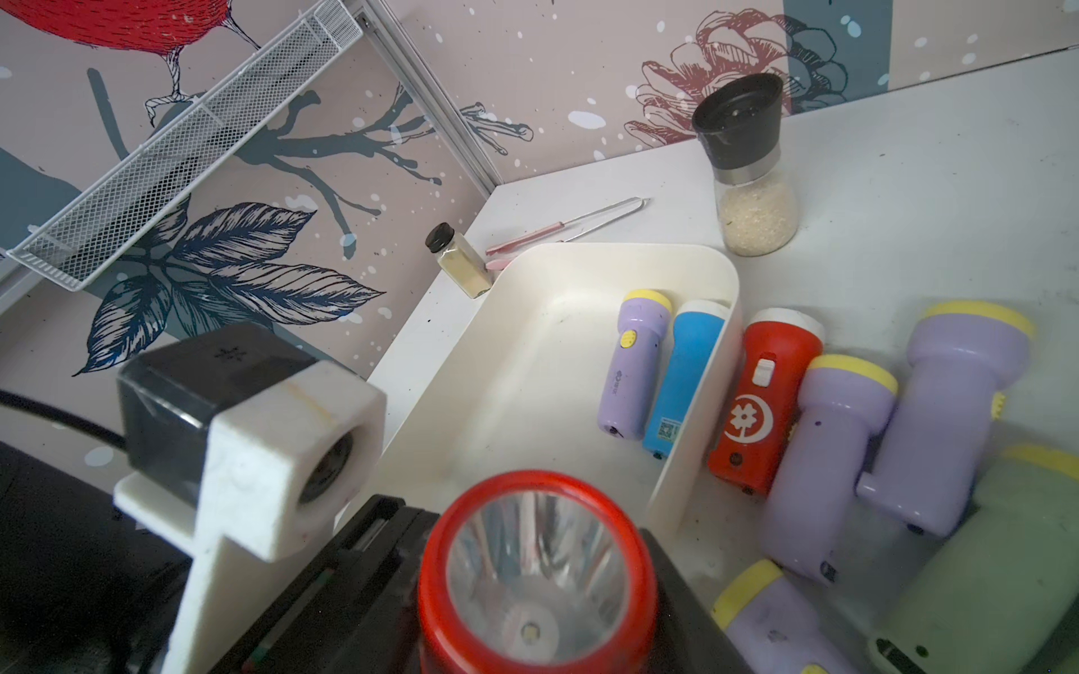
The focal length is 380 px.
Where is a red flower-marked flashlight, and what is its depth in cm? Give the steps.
Position in the image: (758, 396)
Edge pixels: (729, 482), (794, 311)
Size in pixels = sqrt((794 - 729)^2 + (482 - 311)^2) = 183 px
Actual size: about 11.6 cm
Distance from the camera = focal length * actual size / size in pixels = 380 * 11.6 / 183 = 24.1 cm
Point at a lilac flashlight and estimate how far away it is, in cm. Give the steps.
Position in the image: (634, 363)
Edge pixels: (618, 435), (650, 290)
Size in pixels = sqrt((650 - 618)^2 + (435 - 290)^2) = 148 px
Actual size: about 12.0 cm
Distance from the camera = focal length * actual size / size in pixels = 380 * 12.0 / 148 = 30.8 cm
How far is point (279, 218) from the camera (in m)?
0.573
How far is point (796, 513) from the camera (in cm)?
20.9
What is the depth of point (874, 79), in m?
0.405
